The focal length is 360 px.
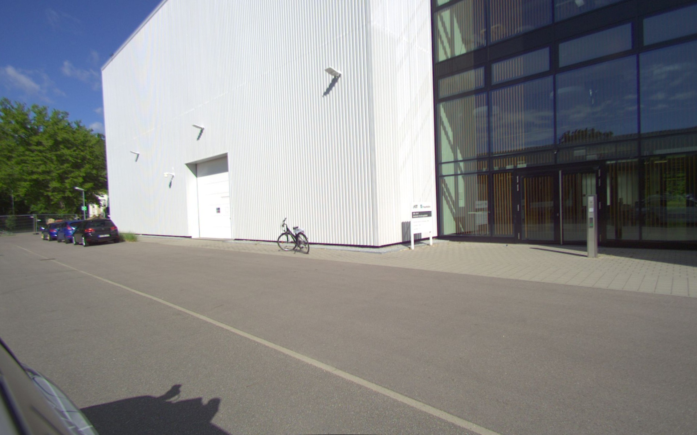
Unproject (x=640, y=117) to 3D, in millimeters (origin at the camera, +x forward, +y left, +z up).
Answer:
(10043, -8241, 2660)

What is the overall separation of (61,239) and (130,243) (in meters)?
7.38

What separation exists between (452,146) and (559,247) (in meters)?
6.37

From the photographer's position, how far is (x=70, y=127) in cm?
4687

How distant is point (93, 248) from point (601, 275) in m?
22.6

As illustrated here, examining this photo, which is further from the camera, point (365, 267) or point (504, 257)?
point (504, 257)

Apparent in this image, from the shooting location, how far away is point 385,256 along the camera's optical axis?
10458 millimetres

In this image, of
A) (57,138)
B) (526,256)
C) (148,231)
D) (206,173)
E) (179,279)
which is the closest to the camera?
(179,279)

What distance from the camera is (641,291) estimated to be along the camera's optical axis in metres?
5.47

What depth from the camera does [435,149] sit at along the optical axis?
14.4 metres

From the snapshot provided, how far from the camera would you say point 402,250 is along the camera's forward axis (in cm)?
1166

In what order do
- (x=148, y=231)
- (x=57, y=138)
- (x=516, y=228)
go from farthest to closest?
(x=57, y=138), (x=148, y=231), (x=516, y=228)

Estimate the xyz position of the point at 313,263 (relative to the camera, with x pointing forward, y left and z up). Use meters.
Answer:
(10.06, 0.82, -1.27)

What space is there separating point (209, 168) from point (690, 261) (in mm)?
20351

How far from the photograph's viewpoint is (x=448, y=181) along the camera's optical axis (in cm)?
1462

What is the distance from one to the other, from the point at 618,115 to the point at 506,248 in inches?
191

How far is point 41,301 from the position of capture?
6809mm

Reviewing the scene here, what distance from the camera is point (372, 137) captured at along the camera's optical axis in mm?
11708

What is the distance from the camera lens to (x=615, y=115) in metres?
10.5

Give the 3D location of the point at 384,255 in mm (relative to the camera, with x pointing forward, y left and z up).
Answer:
(10866, -1249, -1128)

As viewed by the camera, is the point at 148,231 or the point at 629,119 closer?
the point at 629,119

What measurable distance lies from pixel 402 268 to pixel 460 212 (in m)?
6.33
